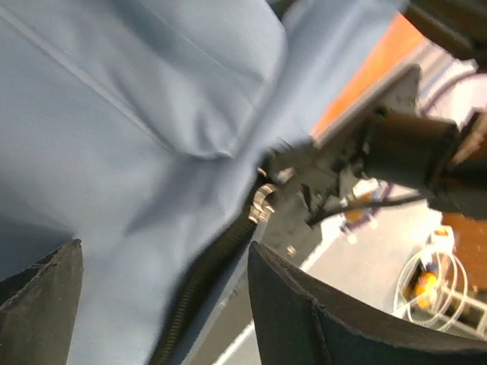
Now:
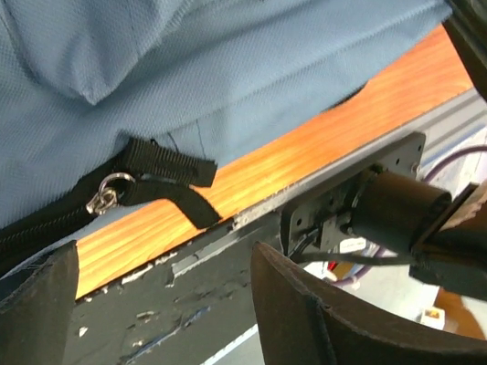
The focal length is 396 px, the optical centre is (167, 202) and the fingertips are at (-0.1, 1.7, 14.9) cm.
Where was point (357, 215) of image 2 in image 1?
[369, 160]
